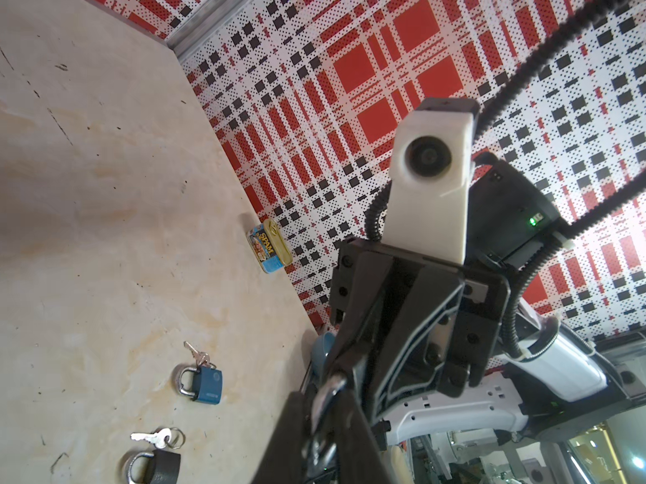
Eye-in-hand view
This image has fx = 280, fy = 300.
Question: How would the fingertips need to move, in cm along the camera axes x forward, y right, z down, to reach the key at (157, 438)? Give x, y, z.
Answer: (18.4, -16.0, 12.6)

